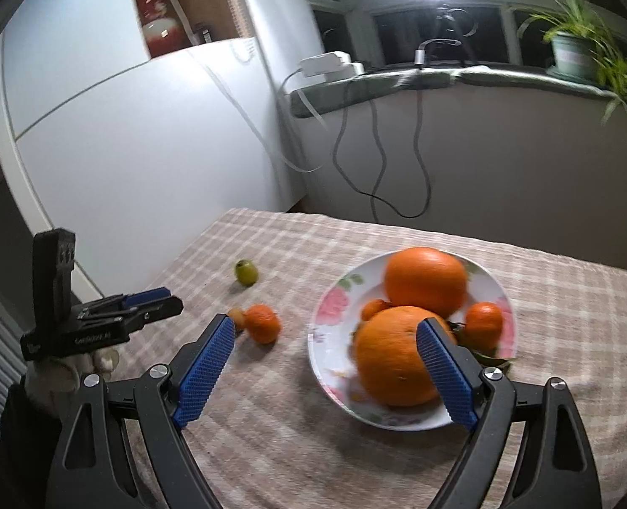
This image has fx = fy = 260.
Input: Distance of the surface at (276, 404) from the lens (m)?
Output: 0.202 meters
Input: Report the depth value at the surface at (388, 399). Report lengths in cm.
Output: 14.5 centimeters
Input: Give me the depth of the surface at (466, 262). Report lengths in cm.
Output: 22.0 centimeters
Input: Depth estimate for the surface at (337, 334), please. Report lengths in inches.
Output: 8.8 inches
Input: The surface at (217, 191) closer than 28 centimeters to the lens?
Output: no
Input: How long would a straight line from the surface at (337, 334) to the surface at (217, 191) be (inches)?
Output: 18.4 inches
